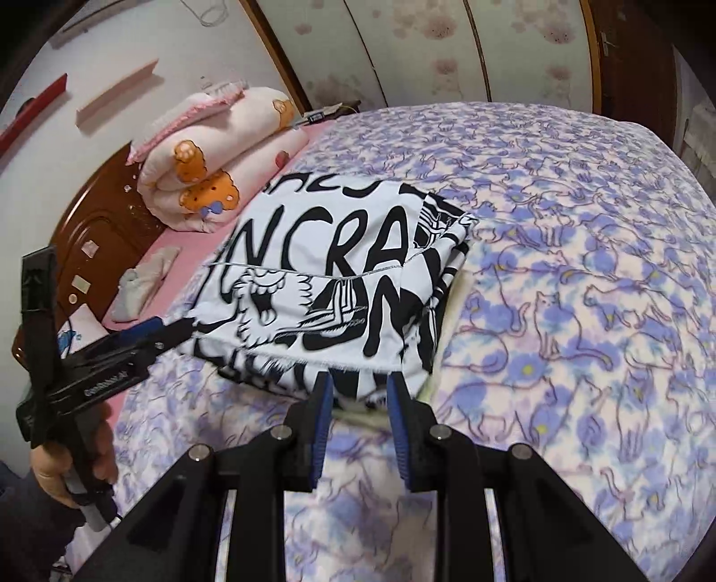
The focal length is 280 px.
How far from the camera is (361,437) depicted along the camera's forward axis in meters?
0.295

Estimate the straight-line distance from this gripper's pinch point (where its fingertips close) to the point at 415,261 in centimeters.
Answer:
14.6

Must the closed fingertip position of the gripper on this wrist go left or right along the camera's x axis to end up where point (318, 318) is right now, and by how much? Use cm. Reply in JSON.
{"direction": "left", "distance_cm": 3.8}

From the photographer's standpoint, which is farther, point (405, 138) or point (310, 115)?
point (310, 115)

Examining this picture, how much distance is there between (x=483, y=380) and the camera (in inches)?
11.21

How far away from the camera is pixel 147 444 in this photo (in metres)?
0.375

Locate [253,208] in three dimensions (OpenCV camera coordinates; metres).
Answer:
(-0.140, -0.132, 0.327)

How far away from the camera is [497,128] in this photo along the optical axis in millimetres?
609

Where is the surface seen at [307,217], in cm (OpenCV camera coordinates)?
(-6.1, -10.5, 30.3)

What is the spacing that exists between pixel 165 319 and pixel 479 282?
677 mm

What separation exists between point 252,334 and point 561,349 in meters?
0.346

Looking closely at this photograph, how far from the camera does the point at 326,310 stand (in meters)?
0.246

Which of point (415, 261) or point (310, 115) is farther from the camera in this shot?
point (310, 115)

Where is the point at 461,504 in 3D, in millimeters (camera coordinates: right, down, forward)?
(26, 51, 54)

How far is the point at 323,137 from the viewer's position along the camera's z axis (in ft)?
3.057

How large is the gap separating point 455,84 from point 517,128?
0.945 metres

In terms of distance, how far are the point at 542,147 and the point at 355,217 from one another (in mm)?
610

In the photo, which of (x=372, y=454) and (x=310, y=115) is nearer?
(x=372, y=454)

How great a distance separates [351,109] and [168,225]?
124.4 cm

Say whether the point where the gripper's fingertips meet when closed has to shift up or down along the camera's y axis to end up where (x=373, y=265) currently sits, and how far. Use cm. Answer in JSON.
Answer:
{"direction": "up", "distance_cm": 7.8}

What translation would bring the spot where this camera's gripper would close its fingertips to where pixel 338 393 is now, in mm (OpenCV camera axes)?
(-17, 28, 72)

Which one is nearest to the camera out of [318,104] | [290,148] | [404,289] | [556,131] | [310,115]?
[404,289]

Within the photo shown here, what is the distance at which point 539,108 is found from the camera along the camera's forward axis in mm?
640

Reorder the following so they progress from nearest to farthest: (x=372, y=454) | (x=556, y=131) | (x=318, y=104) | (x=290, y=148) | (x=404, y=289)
(x=404, y=289) → (x=372, y=454) → (x=556, y=131) → (x=290, y=148) → (x=318, y=104)

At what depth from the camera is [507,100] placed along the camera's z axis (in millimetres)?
1066

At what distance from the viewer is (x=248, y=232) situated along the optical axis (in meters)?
0.310

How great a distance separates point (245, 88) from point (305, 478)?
1.221m
